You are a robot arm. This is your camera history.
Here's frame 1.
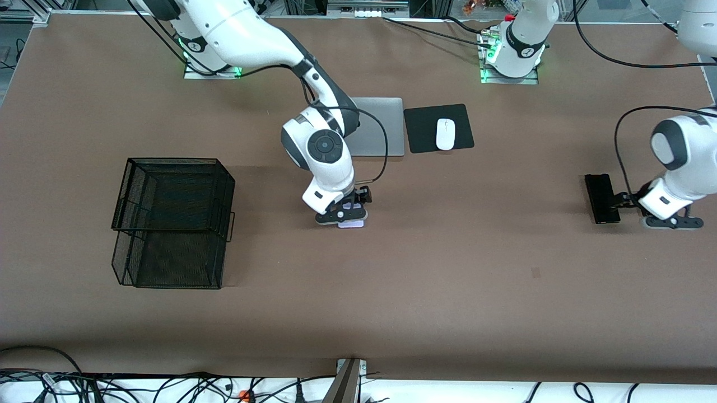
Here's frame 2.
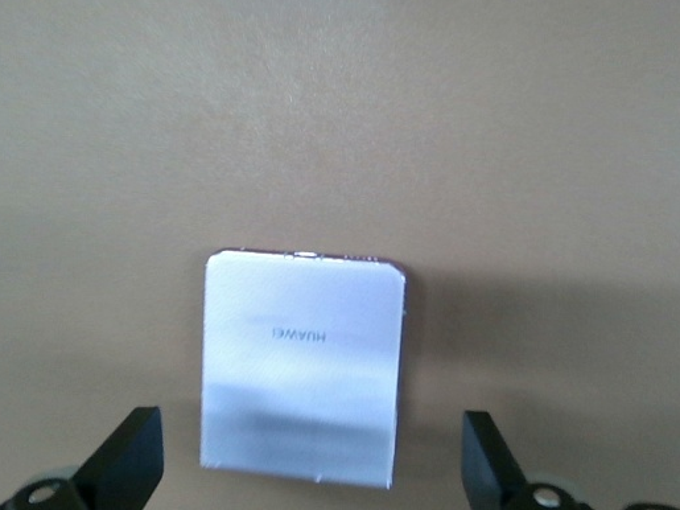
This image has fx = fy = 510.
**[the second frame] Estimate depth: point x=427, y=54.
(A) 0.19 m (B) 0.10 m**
A

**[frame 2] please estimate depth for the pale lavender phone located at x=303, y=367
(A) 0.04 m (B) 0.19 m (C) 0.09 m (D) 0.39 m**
B

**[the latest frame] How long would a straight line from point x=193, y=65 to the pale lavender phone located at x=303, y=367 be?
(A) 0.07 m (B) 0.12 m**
B

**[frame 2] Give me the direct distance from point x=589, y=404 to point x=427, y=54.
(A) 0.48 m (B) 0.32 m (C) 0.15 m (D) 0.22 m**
C

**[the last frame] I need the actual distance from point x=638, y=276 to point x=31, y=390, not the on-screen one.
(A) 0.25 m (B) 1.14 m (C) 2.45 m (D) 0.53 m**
A

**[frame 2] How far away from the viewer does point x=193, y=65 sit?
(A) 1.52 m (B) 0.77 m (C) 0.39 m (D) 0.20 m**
D

